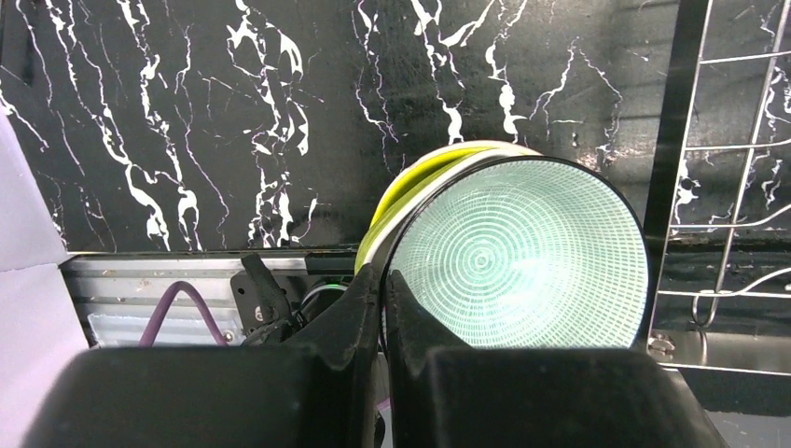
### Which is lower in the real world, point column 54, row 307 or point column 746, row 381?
point column 746, row 381

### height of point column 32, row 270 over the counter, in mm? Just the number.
32

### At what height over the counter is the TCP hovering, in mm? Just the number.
133

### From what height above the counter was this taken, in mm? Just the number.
260

